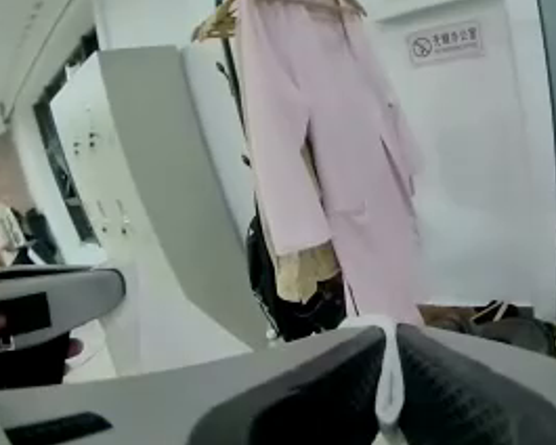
- Give me the depth of point column 143, row 51. In centimeters, please.
- 138 centimeters
- Please tell me the depth of point column 154, row 257 as seen from the camera. In centimeters, please.
- 163 centimeters
- Let me know the depth of point column 309, row 40. In centimeters, please.
- 59 centimeters
- How far into the scene is point column 95, row 152, counting from the camera? In centimeters, please.
- 157 centimeters
- What's the camera's distance to point column 366, row 219? In centimeters, please.
- 71 centimeters
- Is point column 387, row 164 further away from the camera than point column 206, row 93? Yes or no?
- No
- Any idea how far point column 143, row 51 is from point column 366, row 219? In centimeters, please.
- 132 centimeters
